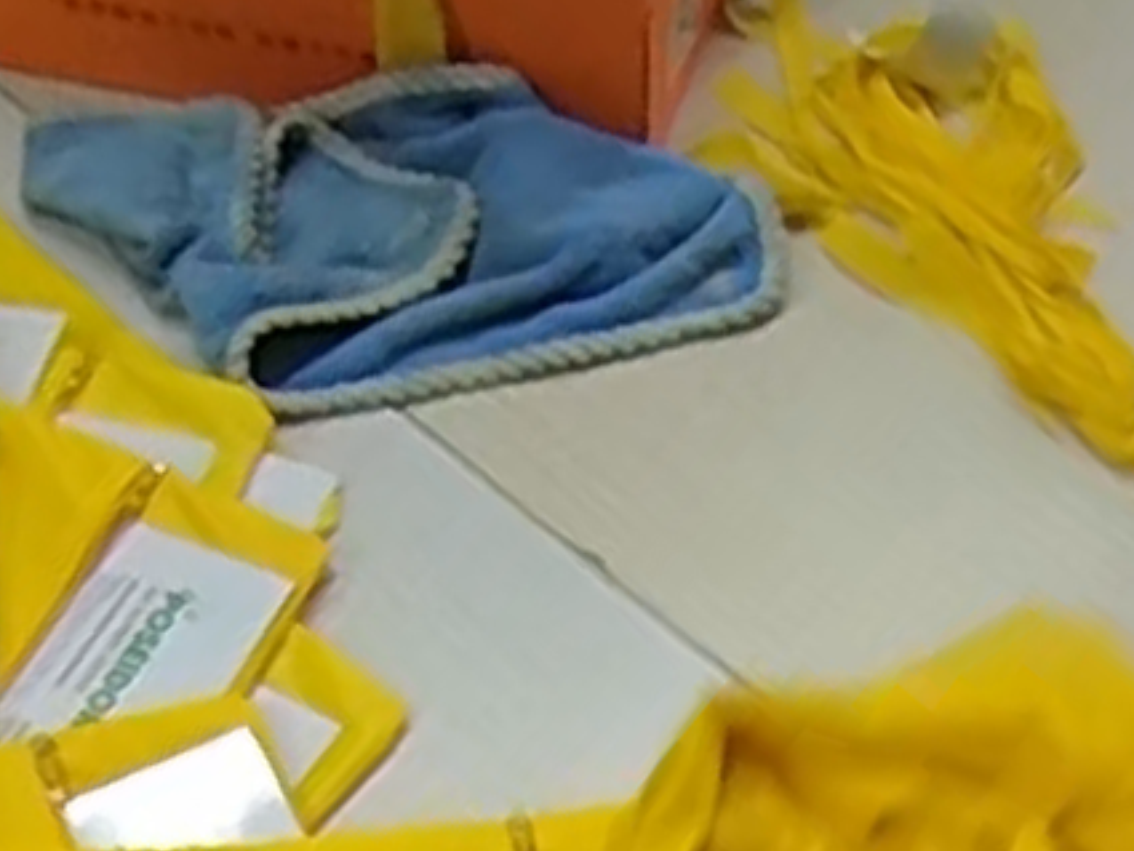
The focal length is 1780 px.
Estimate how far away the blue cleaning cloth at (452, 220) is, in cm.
70.4
